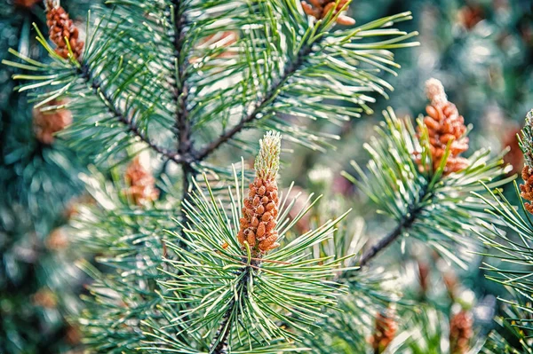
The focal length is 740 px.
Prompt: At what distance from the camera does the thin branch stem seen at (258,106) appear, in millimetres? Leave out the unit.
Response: 418

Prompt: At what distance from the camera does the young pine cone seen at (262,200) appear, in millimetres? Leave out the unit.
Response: 344

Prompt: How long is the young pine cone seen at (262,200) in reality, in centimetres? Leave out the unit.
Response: 5.9

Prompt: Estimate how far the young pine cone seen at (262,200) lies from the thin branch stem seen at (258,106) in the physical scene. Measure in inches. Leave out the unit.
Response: 3.6

